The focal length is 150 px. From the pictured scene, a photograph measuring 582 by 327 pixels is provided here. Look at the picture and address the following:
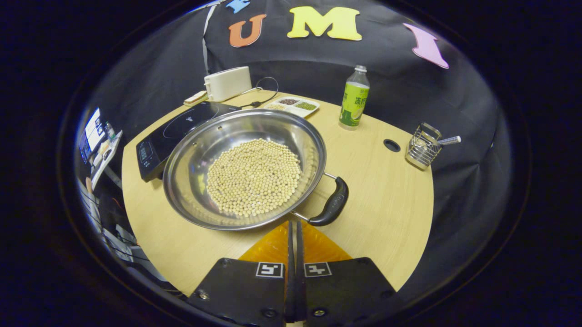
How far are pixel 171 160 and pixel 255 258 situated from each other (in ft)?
0.777

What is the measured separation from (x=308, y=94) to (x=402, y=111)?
1.485 feet

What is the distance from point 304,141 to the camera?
0.249m

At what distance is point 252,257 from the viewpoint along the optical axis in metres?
0.081

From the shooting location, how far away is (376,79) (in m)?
0.414

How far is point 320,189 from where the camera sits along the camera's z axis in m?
0.250

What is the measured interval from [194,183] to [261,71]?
0.787m

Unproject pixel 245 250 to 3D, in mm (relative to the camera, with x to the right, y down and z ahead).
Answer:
(-68, 136, 170)

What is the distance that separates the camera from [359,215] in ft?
0.685

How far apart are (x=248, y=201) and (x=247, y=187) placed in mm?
30

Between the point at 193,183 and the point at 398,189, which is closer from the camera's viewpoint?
the point at 193,183

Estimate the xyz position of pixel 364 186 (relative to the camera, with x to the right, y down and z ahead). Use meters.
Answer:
(0.138, 0.043, 0.250)

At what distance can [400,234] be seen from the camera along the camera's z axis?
0.171 metres

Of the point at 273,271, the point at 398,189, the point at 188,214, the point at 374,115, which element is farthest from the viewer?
the point at 374,115

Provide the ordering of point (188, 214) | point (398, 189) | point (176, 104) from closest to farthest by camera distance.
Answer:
point (188, 214) < point (398, 189) < point (176, 104)

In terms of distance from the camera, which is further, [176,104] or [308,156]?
[176,104]

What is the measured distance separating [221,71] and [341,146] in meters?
1.062

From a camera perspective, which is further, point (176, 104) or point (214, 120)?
point (176, 104)

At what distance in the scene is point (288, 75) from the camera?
0.607m

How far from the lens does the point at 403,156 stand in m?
0.310

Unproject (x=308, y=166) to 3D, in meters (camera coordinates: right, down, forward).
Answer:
(0.026, 0.000, 0.225)

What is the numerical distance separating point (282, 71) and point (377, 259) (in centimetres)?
87.2

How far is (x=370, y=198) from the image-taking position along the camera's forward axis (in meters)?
0.230
